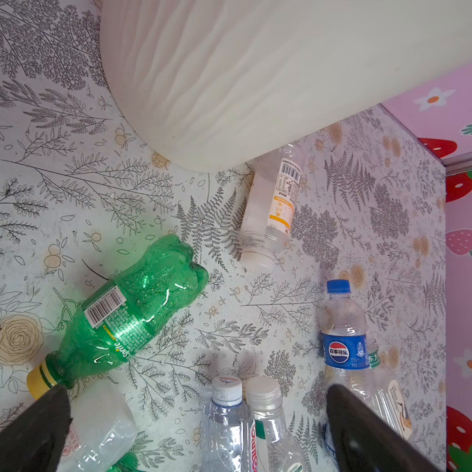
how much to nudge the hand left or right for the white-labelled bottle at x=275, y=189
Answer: Right 0.092 meters
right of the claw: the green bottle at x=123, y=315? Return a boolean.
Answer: False
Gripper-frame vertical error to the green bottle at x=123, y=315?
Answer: Down 0.048 meters
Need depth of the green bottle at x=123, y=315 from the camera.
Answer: 0.206 meters
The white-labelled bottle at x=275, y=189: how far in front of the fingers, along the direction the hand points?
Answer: 0.244 meters
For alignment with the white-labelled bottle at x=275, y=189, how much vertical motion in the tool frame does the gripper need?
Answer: Up 0.006 meters
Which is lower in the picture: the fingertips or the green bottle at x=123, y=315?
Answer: The fingertips
